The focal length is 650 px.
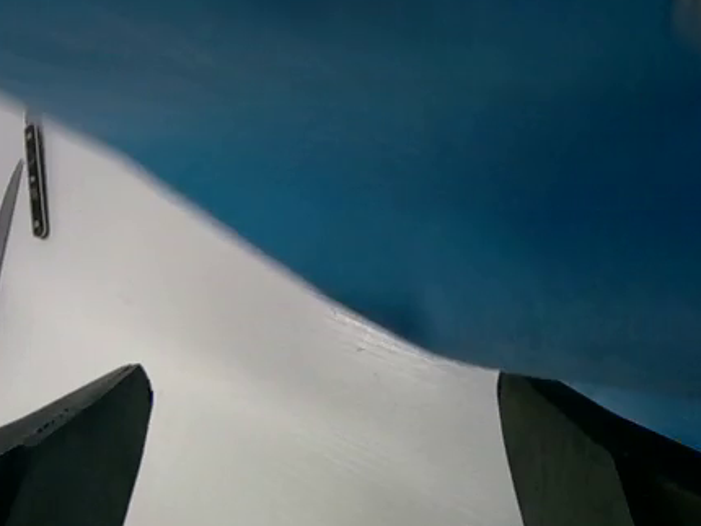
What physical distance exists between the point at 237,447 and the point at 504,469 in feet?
0.55

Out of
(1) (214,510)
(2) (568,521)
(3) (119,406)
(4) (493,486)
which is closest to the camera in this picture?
(2) (568,521)

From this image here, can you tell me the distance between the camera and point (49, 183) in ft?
1.86

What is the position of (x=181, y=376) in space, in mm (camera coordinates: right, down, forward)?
(-114, 78, 433)

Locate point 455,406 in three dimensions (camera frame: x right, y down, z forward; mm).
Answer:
(55, 76, 337)

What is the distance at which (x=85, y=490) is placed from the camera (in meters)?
0.11

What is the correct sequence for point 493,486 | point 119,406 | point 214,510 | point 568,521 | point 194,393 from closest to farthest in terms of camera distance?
point 568,521 → point 119,406 → point 493,486 → point 214,510 → point 194,393

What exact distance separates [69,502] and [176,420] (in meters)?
0.34

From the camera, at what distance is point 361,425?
0.36m

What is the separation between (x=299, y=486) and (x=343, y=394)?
0.193ft

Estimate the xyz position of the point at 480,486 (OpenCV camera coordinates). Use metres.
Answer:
(0.065, 0.113, 0.320)

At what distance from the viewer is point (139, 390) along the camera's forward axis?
14.0 centimetres

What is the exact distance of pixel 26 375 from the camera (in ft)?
1.68

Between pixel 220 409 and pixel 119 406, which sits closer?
pixel 119 406

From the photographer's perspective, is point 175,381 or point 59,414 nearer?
point 59,414

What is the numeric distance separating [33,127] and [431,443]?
0.48 meters

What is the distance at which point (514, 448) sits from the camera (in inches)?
5.33

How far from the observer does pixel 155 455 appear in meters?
0.42

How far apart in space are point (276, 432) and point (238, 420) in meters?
0.03

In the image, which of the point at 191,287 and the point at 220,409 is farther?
the point at 191,287

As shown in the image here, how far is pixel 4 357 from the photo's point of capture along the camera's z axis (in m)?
0.53

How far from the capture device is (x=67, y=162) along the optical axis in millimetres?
562

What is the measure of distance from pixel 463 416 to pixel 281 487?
0.12 m
